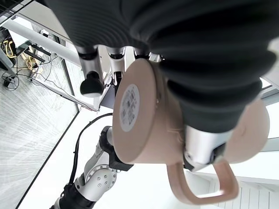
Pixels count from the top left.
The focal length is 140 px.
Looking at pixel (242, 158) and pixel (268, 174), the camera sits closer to pixel (242, 158).
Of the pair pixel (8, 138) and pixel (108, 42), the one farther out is pixel (8, 138).
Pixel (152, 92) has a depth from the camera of 0.08 meters.
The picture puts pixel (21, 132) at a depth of 1.48 meters.
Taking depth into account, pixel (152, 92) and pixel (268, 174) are 2.24 meters apart.
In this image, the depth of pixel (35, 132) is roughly 1.78 meters.
